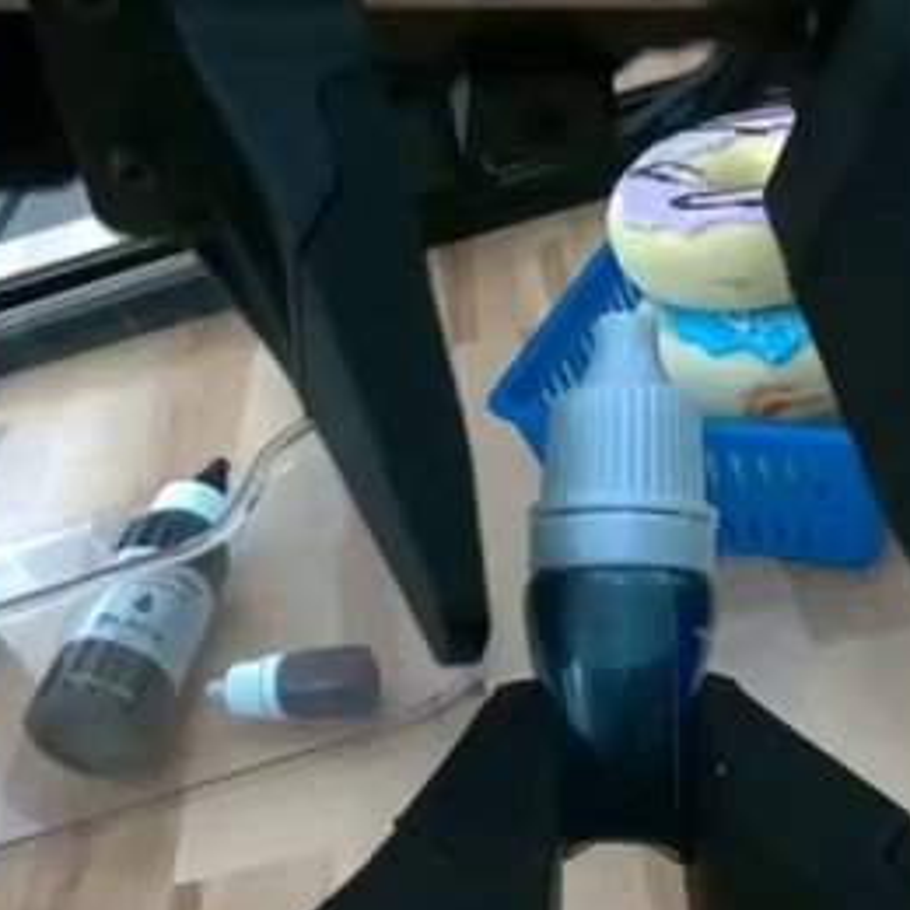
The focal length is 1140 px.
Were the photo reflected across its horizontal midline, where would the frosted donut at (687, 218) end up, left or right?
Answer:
Right.
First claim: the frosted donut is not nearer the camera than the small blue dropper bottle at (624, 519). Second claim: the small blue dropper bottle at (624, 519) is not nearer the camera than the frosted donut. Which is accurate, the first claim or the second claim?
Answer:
The first claim.
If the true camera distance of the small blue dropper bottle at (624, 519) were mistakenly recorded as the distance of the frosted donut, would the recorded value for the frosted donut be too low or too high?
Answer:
Too low.
